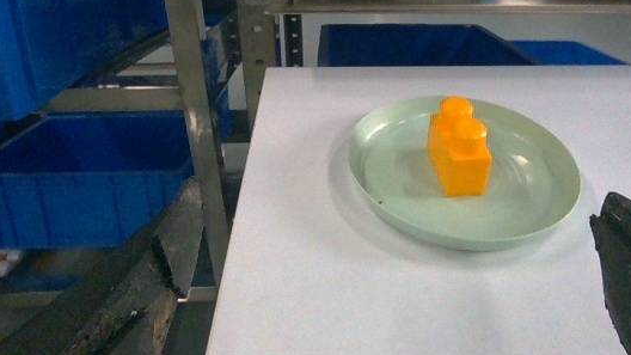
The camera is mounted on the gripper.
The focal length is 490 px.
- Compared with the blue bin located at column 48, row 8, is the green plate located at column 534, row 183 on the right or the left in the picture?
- Right.
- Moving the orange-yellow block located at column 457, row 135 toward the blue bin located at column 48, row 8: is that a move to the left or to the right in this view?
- Left.
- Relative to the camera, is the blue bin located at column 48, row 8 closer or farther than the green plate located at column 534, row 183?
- Farther.
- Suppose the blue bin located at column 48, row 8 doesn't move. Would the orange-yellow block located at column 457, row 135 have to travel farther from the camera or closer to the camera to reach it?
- Farther.
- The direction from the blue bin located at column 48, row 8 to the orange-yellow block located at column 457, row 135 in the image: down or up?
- Down.
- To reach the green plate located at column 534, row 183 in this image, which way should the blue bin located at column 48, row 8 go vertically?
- Down.
